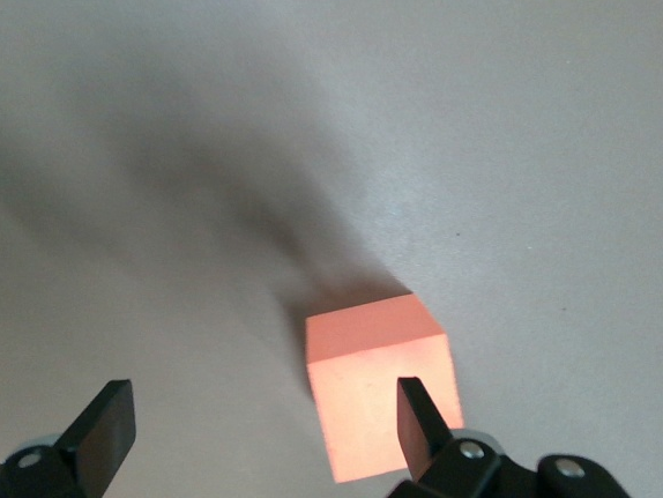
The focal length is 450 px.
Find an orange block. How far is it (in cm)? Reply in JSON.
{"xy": [364, 347], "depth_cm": 19.1}
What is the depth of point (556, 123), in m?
0.232
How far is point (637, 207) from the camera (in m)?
0.237
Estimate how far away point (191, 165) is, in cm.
24.0
